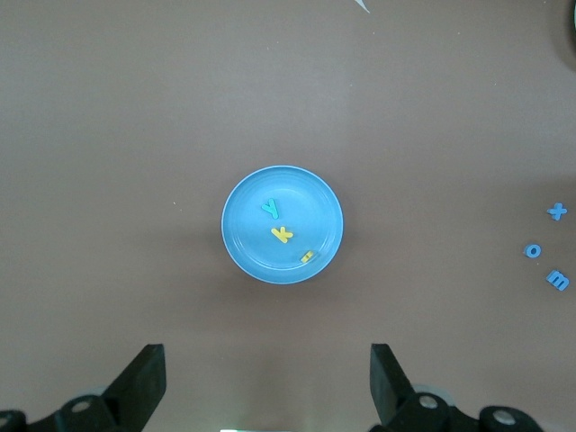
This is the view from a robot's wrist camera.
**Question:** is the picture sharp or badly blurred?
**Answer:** fairly sharp

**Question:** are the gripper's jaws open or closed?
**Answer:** open

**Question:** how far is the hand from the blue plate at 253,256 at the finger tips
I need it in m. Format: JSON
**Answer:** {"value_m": 0.430}

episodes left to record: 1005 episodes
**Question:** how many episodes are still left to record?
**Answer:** 1005 episodes

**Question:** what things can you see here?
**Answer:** a blue plate, small colorful letters, black gripper fingers

